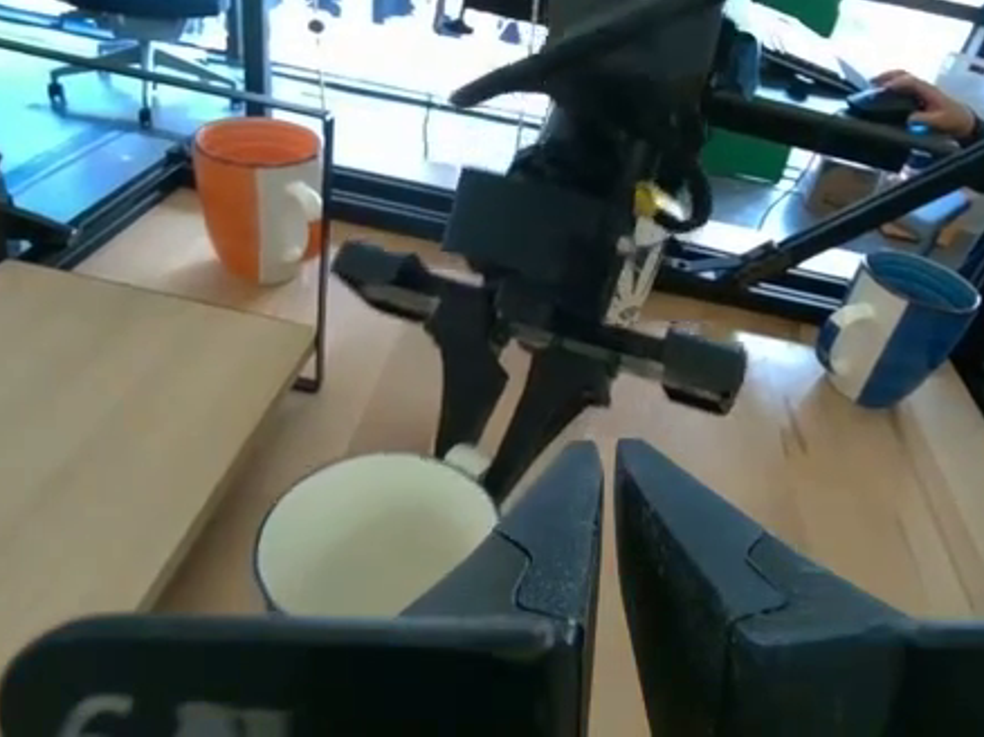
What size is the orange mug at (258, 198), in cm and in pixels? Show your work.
Actual size ≈ 11.7 cm
Endpoints: (258, 117), (258, 281)
Size in the image = 281 - 117 = 164 px
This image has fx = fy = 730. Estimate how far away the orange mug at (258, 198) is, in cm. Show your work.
Distance from the camera = focal length * actual size / size in the image = 730 * 11.7 / 164 = 52.1 cm
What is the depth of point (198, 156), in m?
0.49
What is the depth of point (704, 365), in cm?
28.3
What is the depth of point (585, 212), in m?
0.27
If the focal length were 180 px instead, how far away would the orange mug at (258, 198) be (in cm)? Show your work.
Distance from the camera = focal length * actual size / size in the image = 180 * 11.7 / 164 = 12.8 cm
